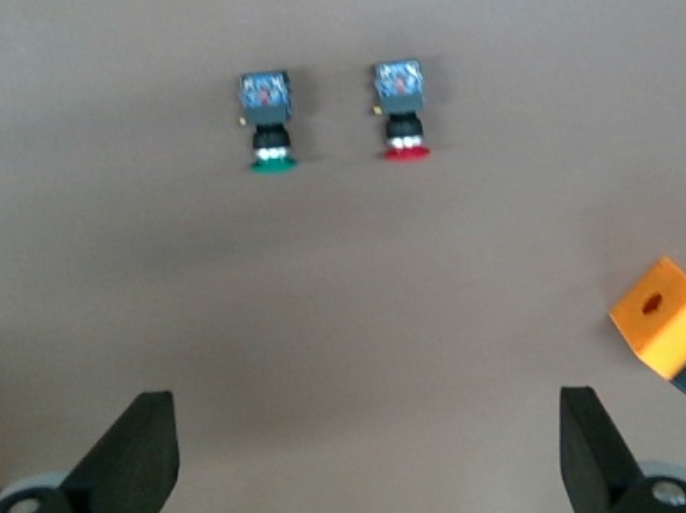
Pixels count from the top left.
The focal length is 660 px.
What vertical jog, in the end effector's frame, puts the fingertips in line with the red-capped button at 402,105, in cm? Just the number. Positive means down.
-6

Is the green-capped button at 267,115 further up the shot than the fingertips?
yes

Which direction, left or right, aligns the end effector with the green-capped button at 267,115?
left

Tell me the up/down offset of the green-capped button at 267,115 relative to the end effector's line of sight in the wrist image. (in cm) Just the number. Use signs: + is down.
-6

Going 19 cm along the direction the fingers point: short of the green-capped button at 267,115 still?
yes

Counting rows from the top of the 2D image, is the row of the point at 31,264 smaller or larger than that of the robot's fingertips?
smaller

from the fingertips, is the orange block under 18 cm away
no

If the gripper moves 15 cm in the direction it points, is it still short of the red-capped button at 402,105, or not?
yes

